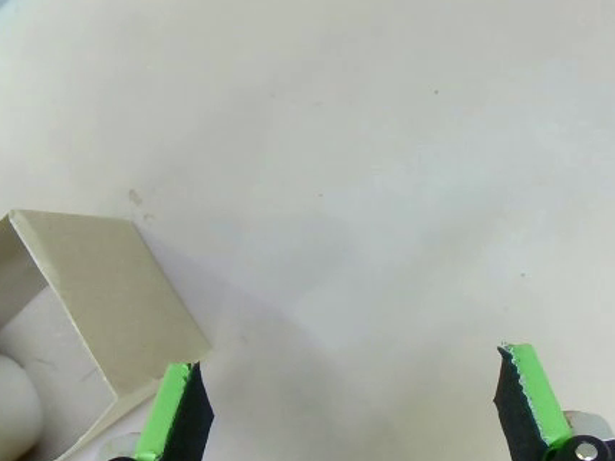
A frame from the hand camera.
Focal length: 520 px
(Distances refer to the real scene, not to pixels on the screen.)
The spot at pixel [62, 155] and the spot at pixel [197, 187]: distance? Around 0.092 m.
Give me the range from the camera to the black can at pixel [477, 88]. Not in this picture.
